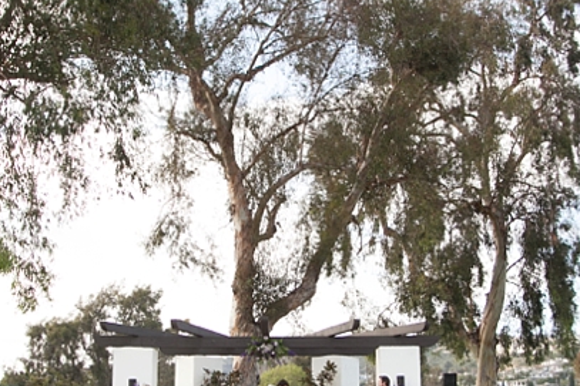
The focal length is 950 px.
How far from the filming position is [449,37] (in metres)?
23.1

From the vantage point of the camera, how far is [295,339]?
19645 mm

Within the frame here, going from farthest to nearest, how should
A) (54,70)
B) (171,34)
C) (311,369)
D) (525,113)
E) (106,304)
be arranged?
(106,304) > (525,113) > (311,369) > (171,34) > (54,70)

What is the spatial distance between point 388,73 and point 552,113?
9696 mm

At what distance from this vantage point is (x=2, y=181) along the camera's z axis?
52.2ft

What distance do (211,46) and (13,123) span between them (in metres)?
7.86

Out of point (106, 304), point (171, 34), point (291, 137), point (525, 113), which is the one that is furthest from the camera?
point (106, 304)

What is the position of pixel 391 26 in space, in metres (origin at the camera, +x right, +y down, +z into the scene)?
(2.41, -3.97, 23.09)

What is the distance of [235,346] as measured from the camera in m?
20.0

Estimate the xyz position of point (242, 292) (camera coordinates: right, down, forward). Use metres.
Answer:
(-1.14, 2.42, 23.00)

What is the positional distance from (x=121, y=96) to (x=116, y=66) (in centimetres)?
51

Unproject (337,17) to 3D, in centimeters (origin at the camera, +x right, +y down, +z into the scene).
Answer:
(114, -426, 2351)

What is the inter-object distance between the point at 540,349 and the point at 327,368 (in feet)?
47.6

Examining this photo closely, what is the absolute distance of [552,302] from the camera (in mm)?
30890

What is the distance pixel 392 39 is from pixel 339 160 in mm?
3148

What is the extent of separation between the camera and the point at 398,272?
1054 inches

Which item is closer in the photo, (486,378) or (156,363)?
(156,363)

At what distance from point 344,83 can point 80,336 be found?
29.4 m

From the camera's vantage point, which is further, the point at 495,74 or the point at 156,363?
the point at 495,74

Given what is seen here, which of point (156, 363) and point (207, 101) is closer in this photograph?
point (156, 363)

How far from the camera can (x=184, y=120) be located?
943 inches

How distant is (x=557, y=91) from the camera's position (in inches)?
1233

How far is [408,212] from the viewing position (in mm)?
25262
